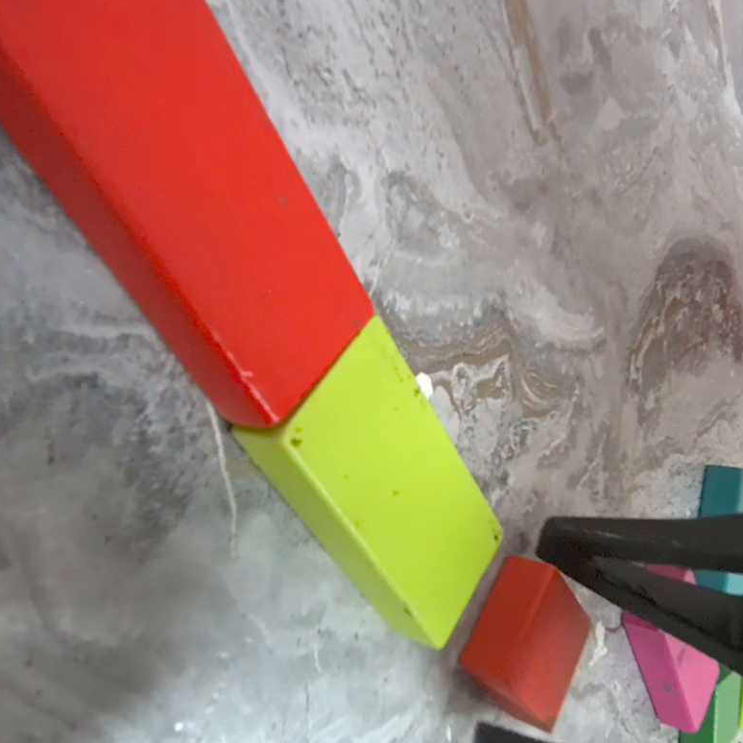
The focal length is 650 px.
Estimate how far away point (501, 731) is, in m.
0.147
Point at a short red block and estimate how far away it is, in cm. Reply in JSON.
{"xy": [94, 55], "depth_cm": 7.8}
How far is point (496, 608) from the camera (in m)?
0.159
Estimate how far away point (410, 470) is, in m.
0.122
